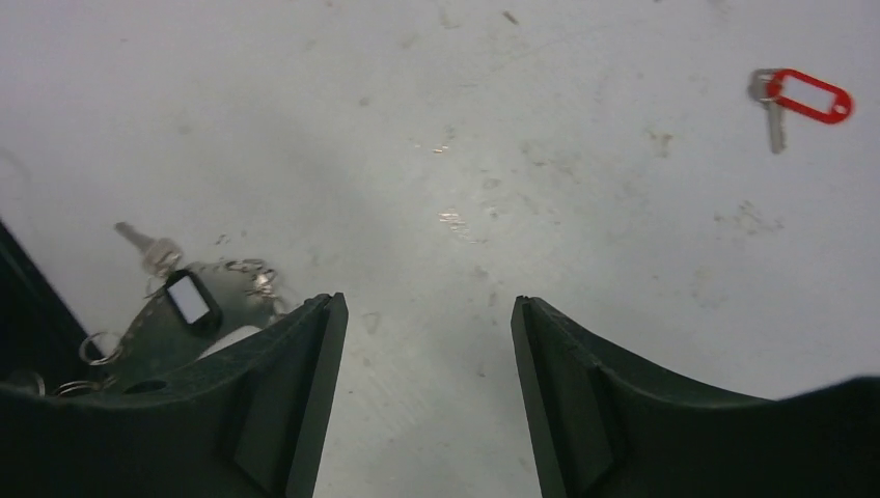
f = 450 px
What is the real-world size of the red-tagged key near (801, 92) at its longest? 4.9 cm.
